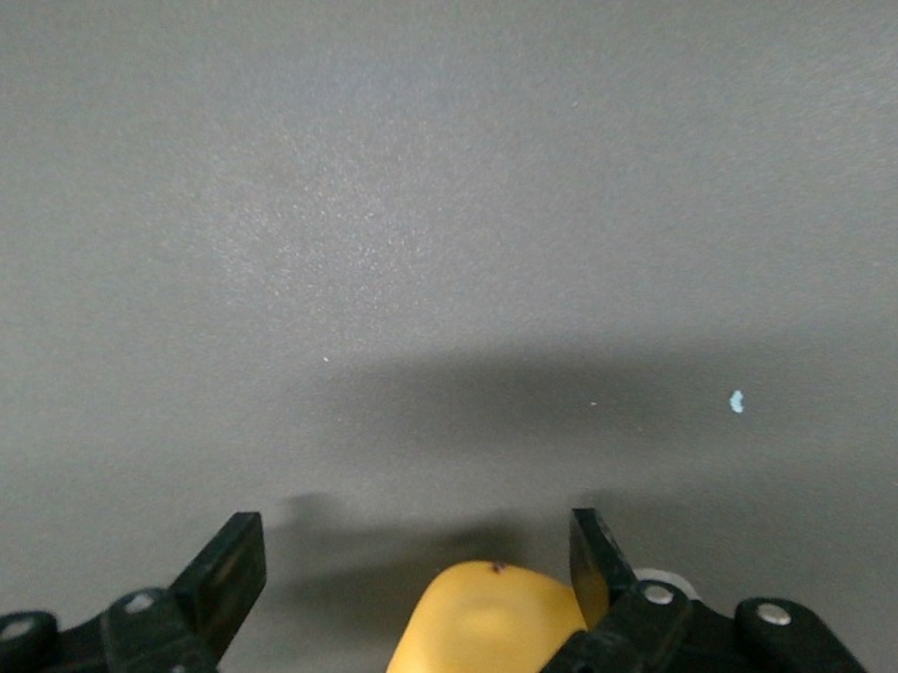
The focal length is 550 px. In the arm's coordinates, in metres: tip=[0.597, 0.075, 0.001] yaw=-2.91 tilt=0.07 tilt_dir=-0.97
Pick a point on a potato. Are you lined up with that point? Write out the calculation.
Potato: pixel (490, 617)
Where the gripper would land: (421, 538)
Error right in the picture ≈ 0.019 m
Error up in the picture ≈ -0.005 m
Picture right, in the arm's axes = (cos(yaw), sin(yaw)) = (cos(-2.91), sin(-2.91)) = (-0.973, -0.230)
Picture up, in the arm's axes = (-sin(yaw), cos(yaw)) = (0.230, -0.973)
Move = error right × picture right + error up × picture up = 0.019 × (-0.973, -0.230) + (-0.005) × (0.230, -0.973) = (-0.020, 0.000) m
Goal = tip + move = (0.597, 0.075) + (-0.020, 0.000) = (0.577, 0.075) m
Distance to move = √((-0.020)² + 0.000²) = 0.02000 m
Lined up (within 0.02 m)? 0.02000 ≥ 0.02, so no
